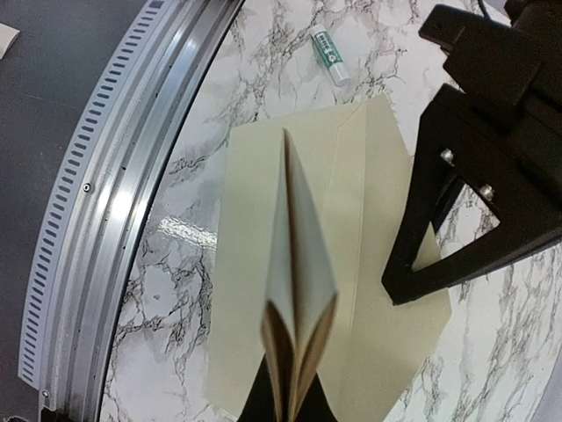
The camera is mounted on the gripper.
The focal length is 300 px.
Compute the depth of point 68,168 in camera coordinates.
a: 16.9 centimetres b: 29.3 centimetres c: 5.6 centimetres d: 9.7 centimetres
b
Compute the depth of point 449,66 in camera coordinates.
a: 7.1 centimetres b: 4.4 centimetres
a
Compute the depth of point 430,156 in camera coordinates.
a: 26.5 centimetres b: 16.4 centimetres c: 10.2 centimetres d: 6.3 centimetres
c
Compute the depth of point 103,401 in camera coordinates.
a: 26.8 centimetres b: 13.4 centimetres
a
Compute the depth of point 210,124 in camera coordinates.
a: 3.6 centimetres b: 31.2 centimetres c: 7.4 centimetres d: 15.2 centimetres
b
